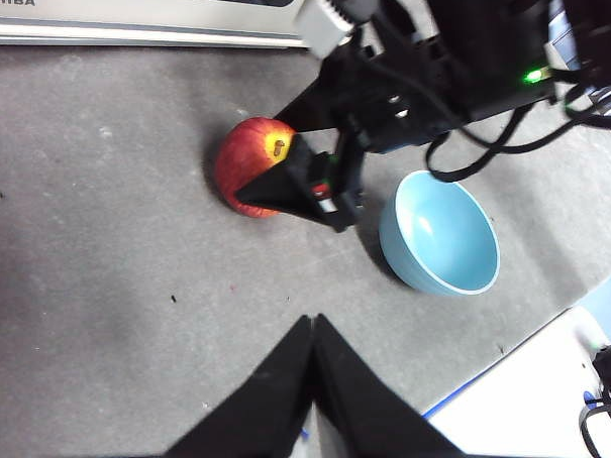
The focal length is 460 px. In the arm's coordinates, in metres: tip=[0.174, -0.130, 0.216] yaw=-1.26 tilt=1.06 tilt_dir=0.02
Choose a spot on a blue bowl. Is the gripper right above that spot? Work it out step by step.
Blue bowl: pixel (440, 235)
Where the gripper would land: (156, 449)
Error right in the picture ~ 0.240 m
Error up in the picture ~ 0.211 m
Picture right, in the arm's axes = (cos(yaw), sin(yaw)) = (cos(-1.26), sin(-1.26)) = (0.306, -0.952)
Picture up, in the arm's axes = (-sin(yaw), cos(yaw)) = (0.952, 0.306)
Move = error right * picture right + error up * picture up = 0.240 * (0.306, -0.952) + 0.211 * (0.952, 0.306) = (0.274, -0.164) m
Target = tip + move = (0.174, -0.130) + (0.274, -0.164) = (0.448, -0.294) m
Length of the move = sqrt(0.274**2 + (-0.164)**2) = 0.319 m
Lined up (within 0.02 m)? 0.319 >= 0.02, so no
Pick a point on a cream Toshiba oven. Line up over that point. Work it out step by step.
Cream Toshiba oven: pixel (135, 19)
Where the gripper would land: (156, 449)
Error right in the picture ~ -0.085 m
Error up in the picture ~ 0.284 m
Picture right, in the arm's axes = (cos(yaw), sin(yaw)) = (cos(-1.26), sin(-1.26)) = (0.306, -0.952)
Picture up, in the arm's axes = (-sin(yaw), cos(yaw)) = (0.952, 0.306)
Move = error right * picture right + error up * picture up = -0.085 * (0.306, -0.952) + 0.284 * (0.952, 0.306) = (0.244, 0.168) m
Target = tip + move = (0.174, -0.130) + (0.244, 0.168) = (0.418, 0.038) m
Length of the move = sqrt(0.244**2 + 0.168**2) = 0.296 m
Lined up before the move (within 0.02 m)? 0.296 >= 0.02, so no
